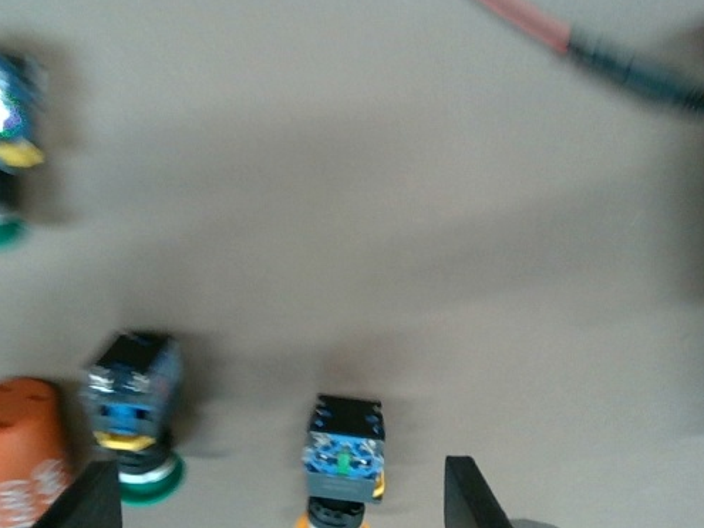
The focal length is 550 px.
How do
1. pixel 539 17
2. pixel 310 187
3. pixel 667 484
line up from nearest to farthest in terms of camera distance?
1. pixel 539 17
2. pixel 310 187
3. pixel 667 484

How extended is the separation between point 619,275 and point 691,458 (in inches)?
4.44

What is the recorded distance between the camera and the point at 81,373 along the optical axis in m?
0.273

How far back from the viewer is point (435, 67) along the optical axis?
211mm

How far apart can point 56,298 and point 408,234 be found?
16.9 centimetres

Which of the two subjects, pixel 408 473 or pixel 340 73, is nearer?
pixel 340 73

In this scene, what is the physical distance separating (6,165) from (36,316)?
0.276 feet

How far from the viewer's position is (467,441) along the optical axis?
282 mm

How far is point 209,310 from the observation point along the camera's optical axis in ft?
0.840

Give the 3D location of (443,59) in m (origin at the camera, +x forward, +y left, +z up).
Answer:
(0.210, -0.034, 0.077)

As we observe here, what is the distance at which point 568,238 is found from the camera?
0.779ft

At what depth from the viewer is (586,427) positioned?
276mm

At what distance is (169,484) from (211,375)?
5.7 cm

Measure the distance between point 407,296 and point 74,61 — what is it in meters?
0.170

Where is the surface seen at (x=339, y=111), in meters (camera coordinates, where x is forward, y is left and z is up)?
(0.218, 0.005, 0.060)

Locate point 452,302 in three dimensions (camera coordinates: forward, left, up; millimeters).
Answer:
(251, -45, -17)

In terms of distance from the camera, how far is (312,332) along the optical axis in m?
0.259

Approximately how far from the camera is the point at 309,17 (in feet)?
0.671

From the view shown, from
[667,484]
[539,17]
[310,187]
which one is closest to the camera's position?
[539,17]

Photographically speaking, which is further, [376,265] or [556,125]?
[376,265]

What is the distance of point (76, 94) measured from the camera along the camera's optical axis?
21.8cm

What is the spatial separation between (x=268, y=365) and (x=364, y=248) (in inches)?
3.04

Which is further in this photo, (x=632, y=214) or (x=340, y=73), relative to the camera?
(x=632, y=214)
